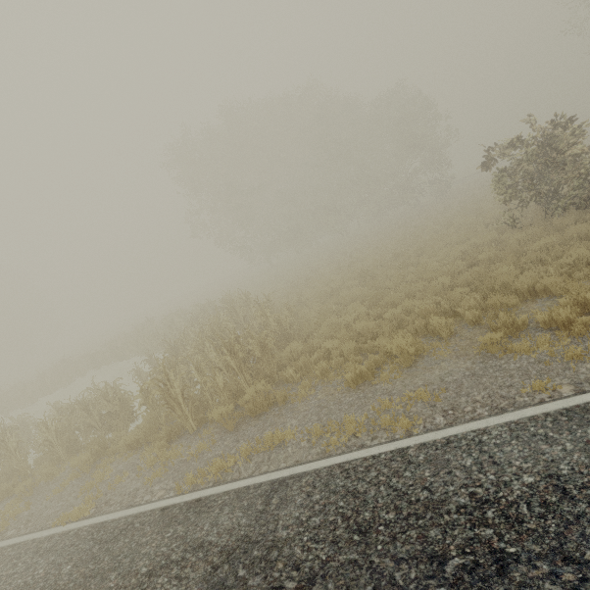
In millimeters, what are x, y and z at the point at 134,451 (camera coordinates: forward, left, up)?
(8160, 4206, -4105)

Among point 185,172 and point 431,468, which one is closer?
point 431,468

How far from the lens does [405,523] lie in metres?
3.33

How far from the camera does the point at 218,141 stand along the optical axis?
3151cm

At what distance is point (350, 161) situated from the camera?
32.9 metres

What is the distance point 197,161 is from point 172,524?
108 ft

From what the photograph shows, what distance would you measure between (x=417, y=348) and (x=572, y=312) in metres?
2.71

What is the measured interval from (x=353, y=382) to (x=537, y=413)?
3273 mm

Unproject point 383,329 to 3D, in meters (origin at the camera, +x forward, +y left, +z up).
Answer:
(8.37, -2.38, -0.93)

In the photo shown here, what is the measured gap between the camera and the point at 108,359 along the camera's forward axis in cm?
2465

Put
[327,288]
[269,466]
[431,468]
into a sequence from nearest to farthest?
[431,468] < [269,466] < [327,288]

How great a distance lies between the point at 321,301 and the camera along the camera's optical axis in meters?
14.2

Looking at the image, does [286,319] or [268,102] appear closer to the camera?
[286,319]

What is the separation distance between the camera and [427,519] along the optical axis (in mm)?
3272

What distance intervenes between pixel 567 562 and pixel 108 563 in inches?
224

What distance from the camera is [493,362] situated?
5607mm

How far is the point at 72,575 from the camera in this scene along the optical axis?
15.2ft

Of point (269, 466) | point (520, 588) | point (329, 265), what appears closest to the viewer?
point (520, 588)

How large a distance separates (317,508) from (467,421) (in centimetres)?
242

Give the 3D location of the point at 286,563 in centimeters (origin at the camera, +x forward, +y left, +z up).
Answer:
(345, 9, -300)

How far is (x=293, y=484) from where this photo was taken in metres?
4.58

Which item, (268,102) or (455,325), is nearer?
(455,325)

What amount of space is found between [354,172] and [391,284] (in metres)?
25.9
